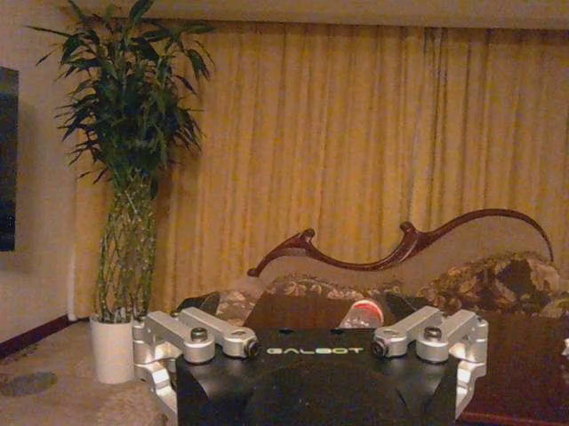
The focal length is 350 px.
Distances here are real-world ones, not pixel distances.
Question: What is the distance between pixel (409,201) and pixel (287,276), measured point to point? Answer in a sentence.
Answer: My estimate is 1.19 m.

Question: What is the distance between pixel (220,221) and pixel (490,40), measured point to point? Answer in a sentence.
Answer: My estimate is 2.33 m.

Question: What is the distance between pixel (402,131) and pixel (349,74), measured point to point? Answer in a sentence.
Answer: My estimate is 0.56 m.

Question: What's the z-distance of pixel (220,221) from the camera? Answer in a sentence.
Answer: Pixel (220,221) sits about 2.61 m away.

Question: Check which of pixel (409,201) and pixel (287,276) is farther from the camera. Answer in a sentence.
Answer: That's pixel (409,201).

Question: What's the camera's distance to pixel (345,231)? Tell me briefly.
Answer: 2.56 m, roughly.

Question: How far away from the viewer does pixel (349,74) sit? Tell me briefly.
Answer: Somewhere near 2.51 m.

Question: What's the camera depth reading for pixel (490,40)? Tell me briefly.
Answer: Roughly 2.45 m.

